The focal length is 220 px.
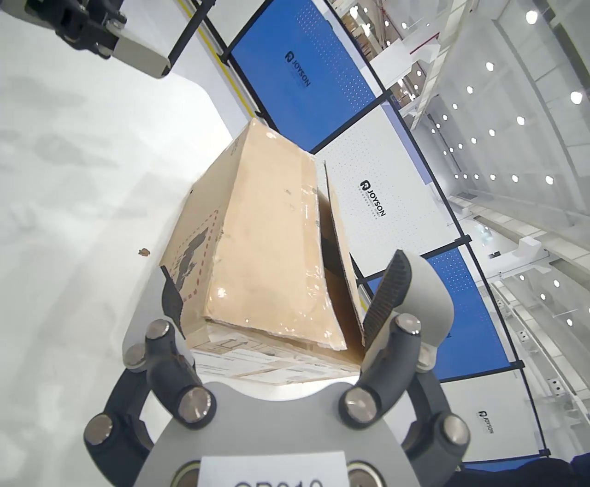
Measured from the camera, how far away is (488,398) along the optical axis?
7.892ft

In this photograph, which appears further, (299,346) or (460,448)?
(299,346)

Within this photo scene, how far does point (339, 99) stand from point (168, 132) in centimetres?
219.1

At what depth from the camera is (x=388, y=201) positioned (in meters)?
2.273

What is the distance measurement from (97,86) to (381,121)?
89.33 inches

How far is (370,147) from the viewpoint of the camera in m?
2.168

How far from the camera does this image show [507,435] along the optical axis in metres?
2.395

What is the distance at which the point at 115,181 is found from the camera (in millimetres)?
297

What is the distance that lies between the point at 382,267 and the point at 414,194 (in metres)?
0.857

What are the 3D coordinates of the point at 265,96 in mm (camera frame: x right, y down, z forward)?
(-278, -1620, 2405)

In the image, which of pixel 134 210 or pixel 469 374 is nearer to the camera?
pixel 134 210

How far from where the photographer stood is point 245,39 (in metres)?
2.271

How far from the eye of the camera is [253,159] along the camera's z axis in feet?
0.841

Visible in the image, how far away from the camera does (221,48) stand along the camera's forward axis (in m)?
2.383

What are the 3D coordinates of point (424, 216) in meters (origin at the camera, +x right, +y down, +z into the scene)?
(1.339, -0.257, 2.191)

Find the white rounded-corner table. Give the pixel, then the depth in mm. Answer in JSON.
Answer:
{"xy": [70, 184], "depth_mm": 251}

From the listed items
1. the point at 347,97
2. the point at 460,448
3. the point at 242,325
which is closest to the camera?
the point at 460,448

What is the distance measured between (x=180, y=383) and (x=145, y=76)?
0.598 metres
